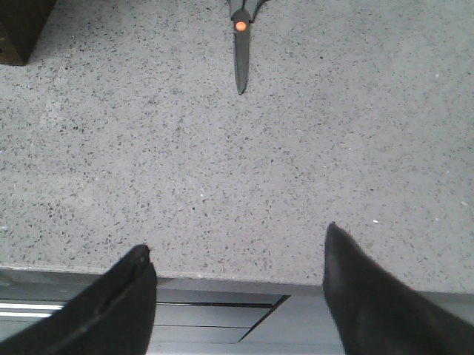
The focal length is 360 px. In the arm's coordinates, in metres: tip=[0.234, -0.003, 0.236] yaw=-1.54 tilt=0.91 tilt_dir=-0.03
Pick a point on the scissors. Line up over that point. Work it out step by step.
Scissors: at (244, 15)
Where the gripper would land: (230, 330)
Gap right in the picture ≈ 0.016 m
Gap up in the picture ≈ 0.286 m
Picture right, in the arm's axes = (cos(yaw), sin(yaw)) = (cos(-1.54), sin(-1.54)) = (0.031, -1.000)
Picture up, in the arm's axes = (-sin(yaw), cos(yaw)) = (1.000, 0.031)
Move = gap right * picture right + gap up * picture up = 0.016 * (0.031, -1.000) + 0.286 * (1.000, 0.031) = (0.286, -0.007) m
New position = tip + move = (0.234, -0.003) + (0.286, -0.007) = (0.520, -0.010) m
Length of the move = sqrt(0.286^2 + (-0.007)^2) = 0.286 m
Lined up before the move (within 0.02 m)? 0.286 >= 0.02, so no
